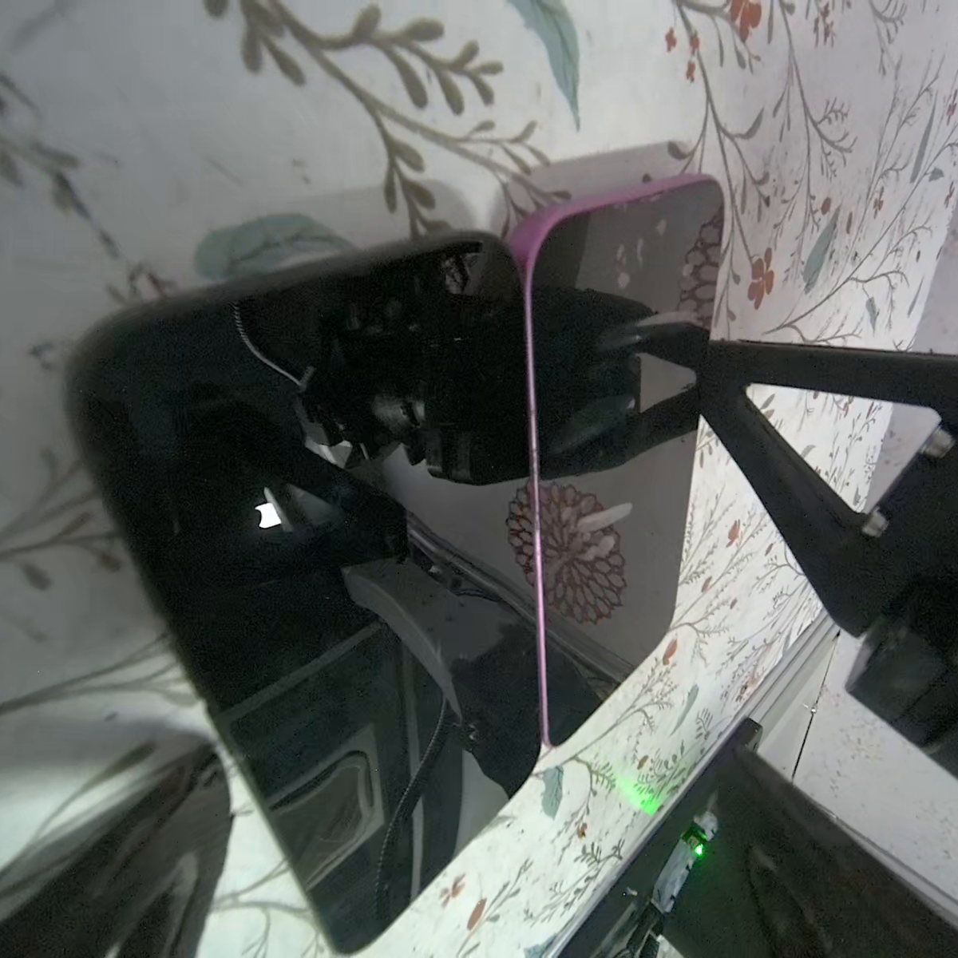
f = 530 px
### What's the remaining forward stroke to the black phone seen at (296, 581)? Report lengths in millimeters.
9 mm.

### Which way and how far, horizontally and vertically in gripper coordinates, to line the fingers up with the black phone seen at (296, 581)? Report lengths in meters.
0.028 m left and 0.034 m up.

